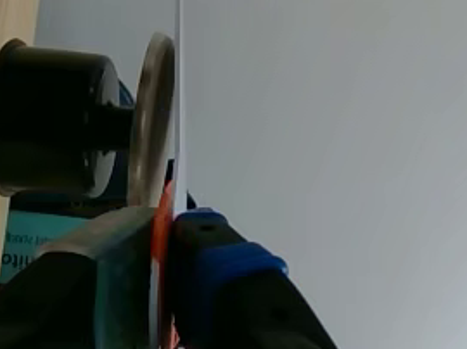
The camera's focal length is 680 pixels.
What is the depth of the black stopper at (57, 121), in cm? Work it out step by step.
Physical size ≈ 3.5 cm
Opposite edges: (56, 192), (59, 50)
Size in pixels = sqrt((59 - 56)^2 + (192 - 50)^2) = 142 px
Depth = focal length * physical size / size in pixels = 680 * 3.5 / 142 = 16.8 cm
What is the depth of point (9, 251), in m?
0.612
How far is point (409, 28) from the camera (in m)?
0.929
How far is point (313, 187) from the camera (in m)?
1.072
